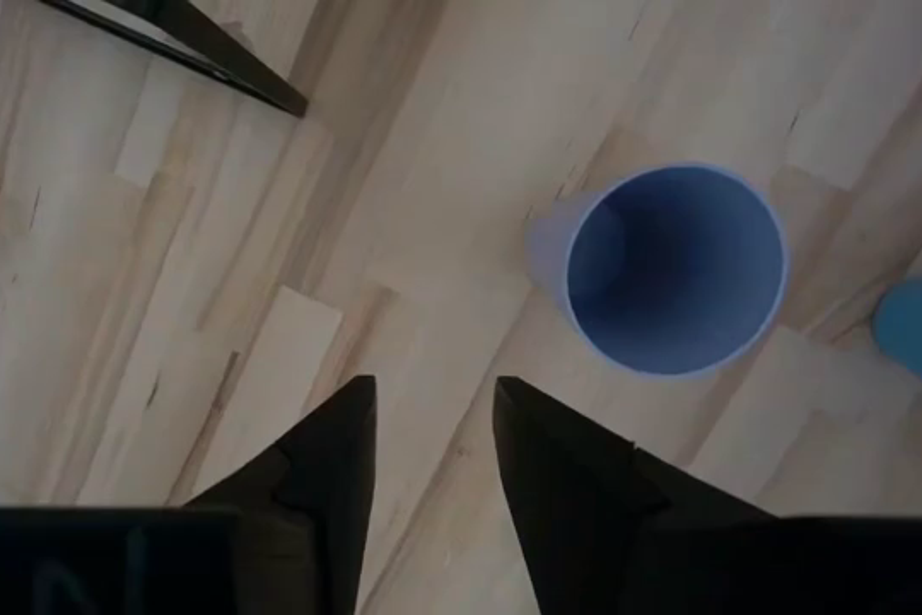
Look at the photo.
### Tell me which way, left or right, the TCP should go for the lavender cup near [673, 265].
Right.

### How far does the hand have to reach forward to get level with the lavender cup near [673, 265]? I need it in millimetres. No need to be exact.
About 157mm.

